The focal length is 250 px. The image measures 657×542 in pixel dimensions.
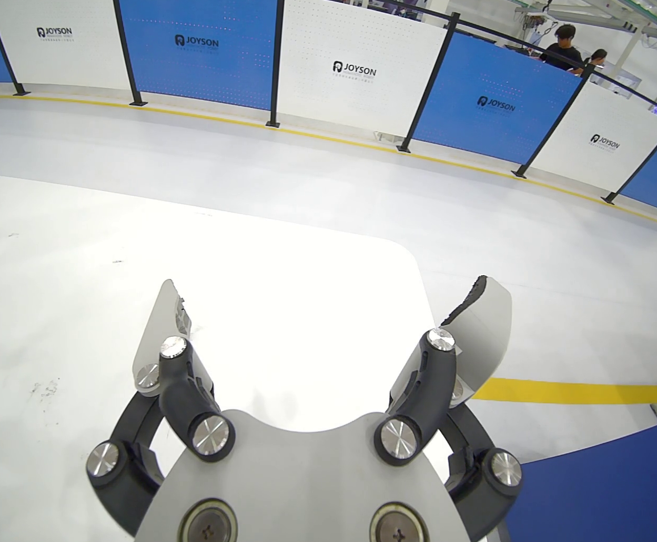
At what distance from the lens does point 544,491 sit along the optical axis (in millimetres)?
707

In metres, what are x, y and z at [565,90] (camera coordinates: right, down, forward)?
(2.183, -1.654, 2.208)

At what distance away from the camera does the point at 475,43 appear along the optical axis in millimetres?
2004

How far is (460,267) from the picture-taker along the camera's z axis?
1.505 metres

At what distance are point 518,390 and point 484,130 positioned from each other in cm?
244.9

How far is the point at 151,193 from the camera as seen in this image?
1.400m

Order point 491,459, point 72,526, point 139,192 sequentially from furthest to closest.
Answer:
point 139,192, point 72,526, point 491,459

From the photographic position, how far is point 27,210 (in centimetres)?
34.2

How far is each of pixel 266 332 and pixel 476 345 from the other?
0.790 feet

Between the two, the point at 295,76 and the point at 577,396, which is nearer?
the point at 577,396

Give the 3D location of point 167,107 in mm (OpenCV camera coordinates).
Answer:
(-1522, -1518, 2227)

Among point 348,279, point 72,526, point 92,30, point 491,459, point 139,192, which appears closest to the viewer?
point 491,459

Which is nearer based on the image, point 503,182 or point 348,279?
point 348,279

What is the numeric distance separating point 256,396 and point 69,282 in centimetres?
26.9

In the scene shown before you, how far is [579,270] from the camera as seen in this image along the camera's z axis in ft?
5.751

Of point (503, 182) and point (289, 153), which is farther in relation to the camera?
point (503, 182)

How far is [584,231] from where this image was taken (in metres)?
2.195

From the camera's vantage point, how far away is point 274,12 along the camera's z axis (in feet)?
5.999

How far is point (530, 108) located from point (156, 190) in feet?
10.624

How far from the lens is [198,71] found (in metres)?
2.042

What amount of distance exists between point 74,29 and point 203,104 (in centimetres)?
108.1

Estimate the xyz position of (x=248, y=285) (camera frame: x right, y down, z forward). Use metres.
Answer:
(-0.111, 0.022, 0.331)

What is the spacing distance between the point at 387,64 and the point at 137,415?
276.3 centimetres
